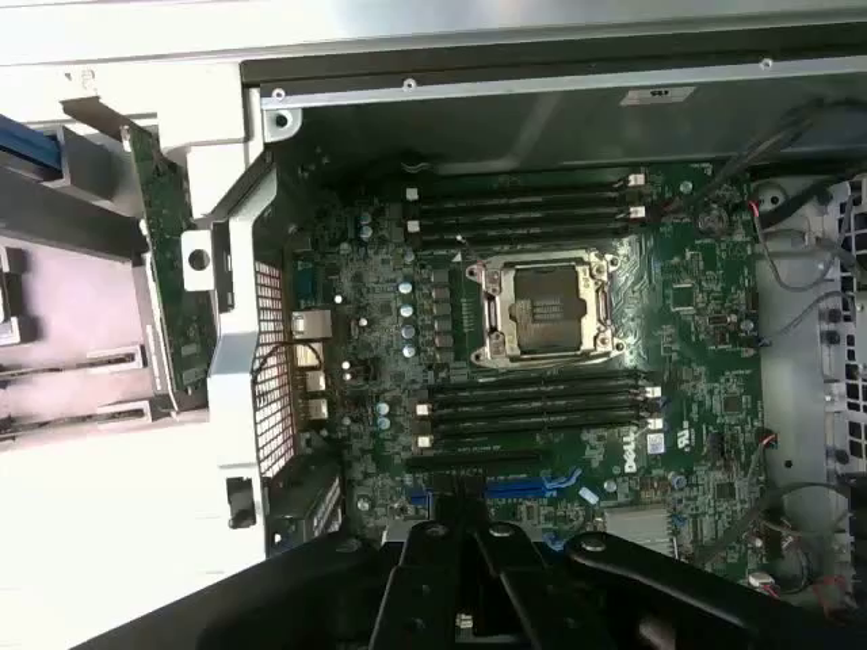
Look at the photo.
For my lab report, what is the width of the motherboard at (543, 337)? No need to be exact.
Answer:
About 30 centimeters
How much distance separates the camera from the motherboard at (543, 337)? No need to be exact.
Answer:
About 35 centimeters
